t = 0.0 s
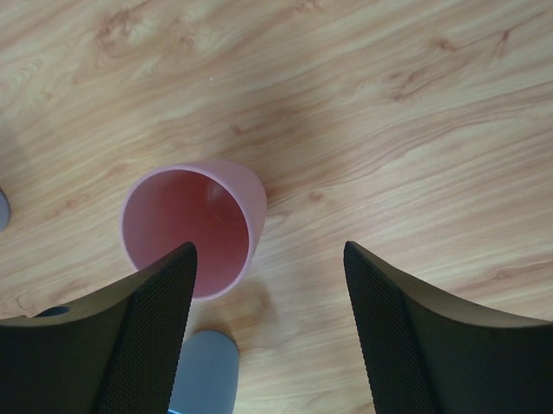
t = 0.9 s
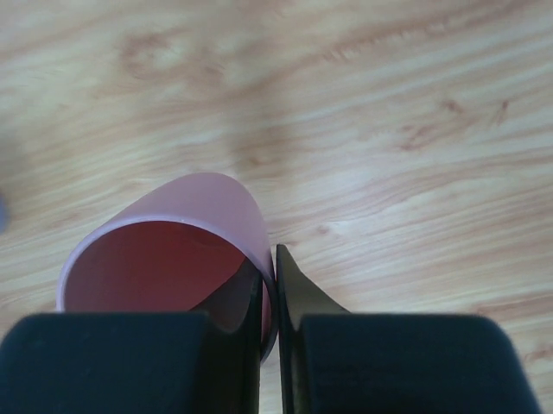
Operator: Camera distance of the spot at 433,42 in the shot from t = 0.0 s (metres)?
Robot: ~0.232 metres
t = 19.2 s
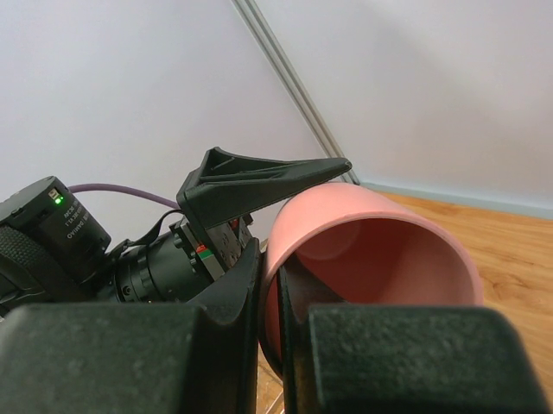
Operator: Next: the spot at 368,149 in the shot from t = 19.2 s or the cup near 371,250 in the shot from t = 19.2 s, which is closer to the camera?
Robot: the cup near 371,250 in the shot from t = 19.2 s
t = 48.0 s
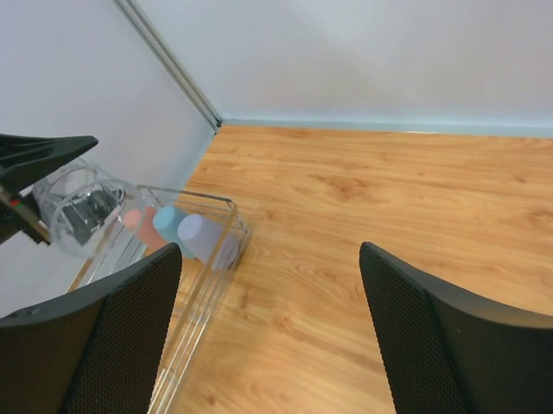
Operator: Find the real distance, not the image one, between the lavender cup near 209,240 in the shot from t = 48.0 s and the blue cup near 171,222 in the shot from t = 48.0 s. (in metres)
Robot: ~0.087 metres
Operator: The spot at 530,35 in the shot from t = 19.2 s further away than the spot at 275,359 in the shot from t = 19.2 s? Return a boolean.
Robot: true
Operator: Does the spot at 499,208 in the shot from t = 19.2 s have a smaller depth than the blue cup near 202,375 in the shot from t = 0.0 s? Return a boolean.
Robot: false
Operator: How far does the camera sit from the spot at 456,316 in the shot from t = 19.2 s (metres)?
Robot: ~0.033 metres
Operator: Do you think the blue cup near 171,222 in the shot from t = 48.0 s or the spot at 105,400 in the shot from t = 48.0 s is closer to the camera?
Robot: the spot at 105,400 in the shot from t = 48.0 s
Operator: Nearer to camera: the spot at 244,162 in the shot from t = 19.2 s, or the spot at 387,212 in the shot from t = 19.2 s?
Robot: the spot at 387,212 in the shot from t = 19.2 s
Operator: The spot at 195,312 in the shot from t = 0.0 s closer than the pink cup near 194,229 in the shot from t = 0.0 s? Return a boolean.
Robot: false
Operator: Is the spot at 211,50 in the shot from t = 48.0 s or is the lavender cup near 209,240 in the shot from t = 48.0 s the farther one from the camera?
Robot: the spot at 211,50 in the shot from t = 48.0 s
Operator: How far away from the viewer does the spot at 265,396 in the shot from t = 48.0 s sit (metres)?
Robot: ~0.513 metres
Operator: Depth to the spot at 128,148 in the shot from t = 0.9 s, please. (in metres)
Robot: ~0.285 metres
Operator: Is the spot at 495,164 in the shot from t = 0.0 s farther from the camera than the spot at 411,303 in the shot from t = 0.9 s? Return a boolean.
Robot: false
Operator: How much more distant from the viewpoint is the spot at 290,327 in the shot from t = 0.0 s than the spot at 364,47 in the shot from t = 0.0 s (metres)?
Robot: ~0.063 metres
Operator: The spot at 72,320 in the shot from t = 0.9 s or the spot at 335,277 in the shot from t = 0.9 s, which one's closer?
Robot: the spot at 72,320 in the shot from t = 0.9 s
